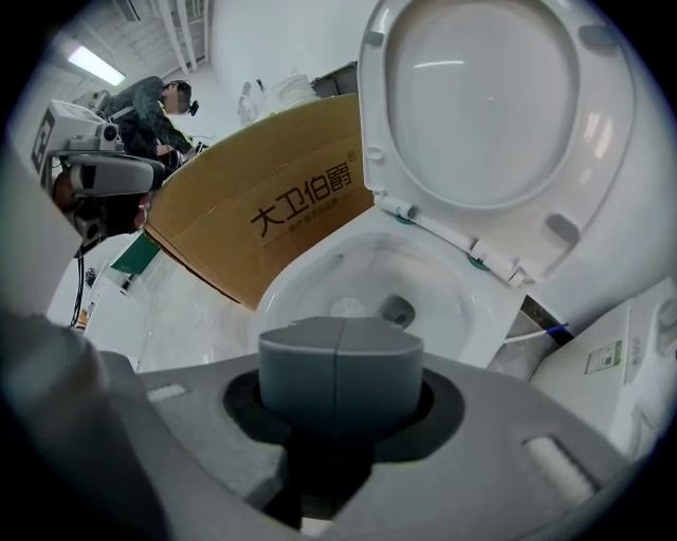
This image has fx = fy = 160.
Relative to the camera, the surface at (383, 310) sits at a depth of 429 millimeters.
Relative to the camera, the drain located at (398, 310) sits at a depth of 441 millimeters.
Relative to the camera, the surface at (268, 130) sits at a depth of 286 millimeters.
Relative to the camera, the surface at (250, 342) sits at a depth of 240 millimeters.
Relative to the camera, the surface at (360, 237) sits at a depth of 339 millimeters.
